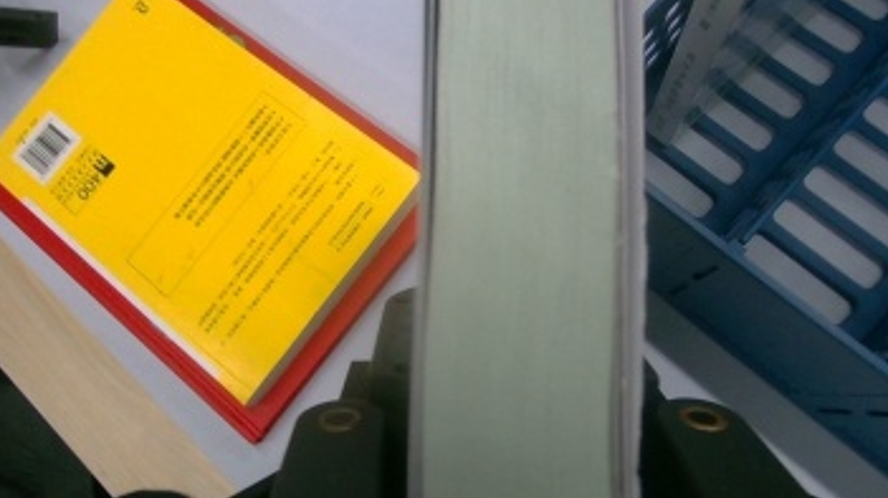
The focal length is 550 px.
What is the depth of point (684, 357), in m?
0.274
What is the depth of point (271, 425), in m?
0.294
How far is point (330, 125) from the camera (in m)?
0.288
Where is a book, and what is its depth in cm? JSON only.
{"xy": [201, 183], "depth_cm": 29.4}
